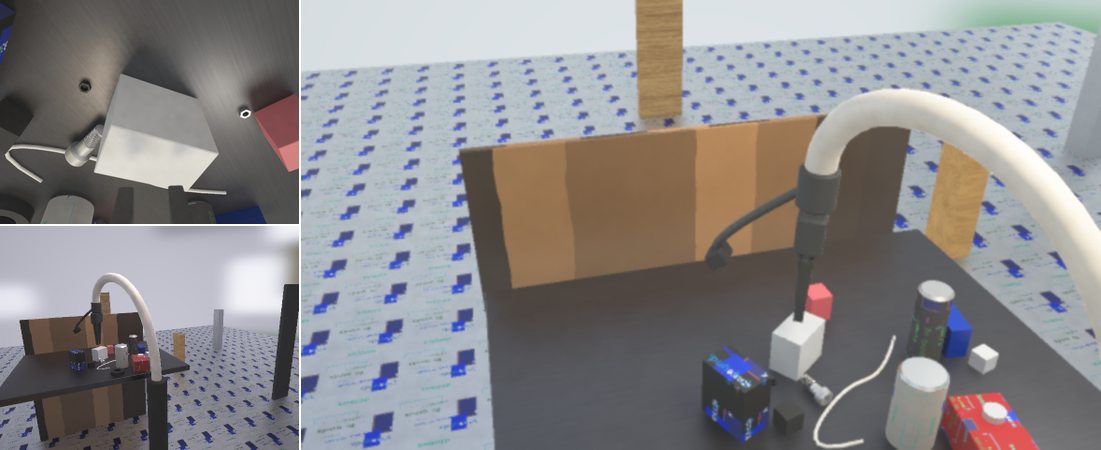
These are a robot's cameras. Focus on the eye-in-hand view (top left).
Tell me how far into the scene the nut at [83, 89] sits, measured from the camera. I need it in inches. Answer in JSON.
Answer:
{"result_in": 7.6}
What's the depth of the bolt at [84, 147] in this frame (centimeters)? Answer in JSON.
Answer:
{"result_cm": 21.3}
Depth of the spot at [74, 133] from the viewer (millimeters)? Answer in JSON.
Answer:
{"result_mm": 228}
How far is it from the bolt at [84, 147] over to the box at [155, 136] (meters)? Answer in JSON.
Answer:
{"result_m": 0.106}
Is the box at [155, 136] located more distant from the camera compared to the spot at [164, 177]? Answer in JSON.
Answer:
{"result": false}
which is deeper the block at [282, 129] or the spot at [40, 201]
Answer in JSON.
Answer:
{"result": "spot at [40, 201]"}
